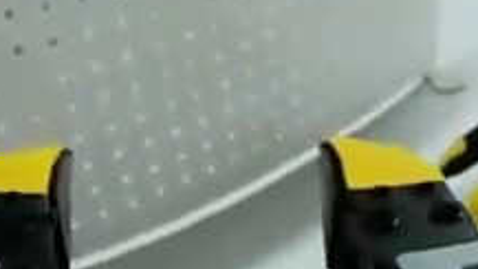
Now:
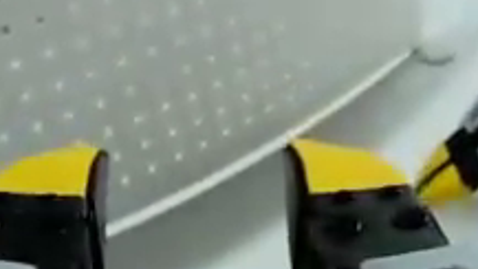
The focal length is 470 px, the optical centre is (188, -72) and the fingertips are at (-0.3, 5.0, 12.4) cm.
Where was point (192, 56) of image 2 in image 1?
[205, 82]
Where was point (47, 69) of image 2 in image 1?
[58, 92]
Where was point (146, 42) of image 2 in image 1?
[159, 68]
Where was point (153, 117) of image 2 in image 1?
[162, 142]
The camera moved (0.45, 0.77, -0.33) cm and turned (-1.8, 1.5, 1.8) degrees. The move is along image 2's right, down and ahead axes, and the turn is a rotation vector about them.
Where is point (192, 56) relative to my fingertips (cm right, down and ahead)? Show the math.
Match in image 1: (205, 82)
Lens distortion: small
With the camera's turn undone = (205, 82) rotated by (1.8, -1.5, -1.8) degrees = (197, 65)
Parallax in y = 65 - 56 = 9 px, too small to triangulate
Estimated depth ~ 37.2 cm
Right of the camera ~ 0.4 cm
Down from the camera ~ 10.4 cm
Offset = (right, down, depth) - fingertips = (0.4, 10.4, 37.2) - (-0.3, 5.0, 12.4) = (0.7, 5.4, 24.8) cm
Is that point where the fingertips would close? no
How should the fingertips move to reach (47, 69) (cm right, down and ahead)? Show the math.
Match in image 1: (58, 92)
Lens distortion: too large to triangulate
Estimated depth ~ 31.0 cm
Right of the camera ~ -9.9 cm
Down from the camera ~ 10.0 cm
Offset = (right, down, depth) - fingertips = (-9.9, 10.0, 31.0) - (-0.3, 5.0, 12.4) = (-9.6, 5.0, 18.6) cm
Is that point where the fingertips would close? no
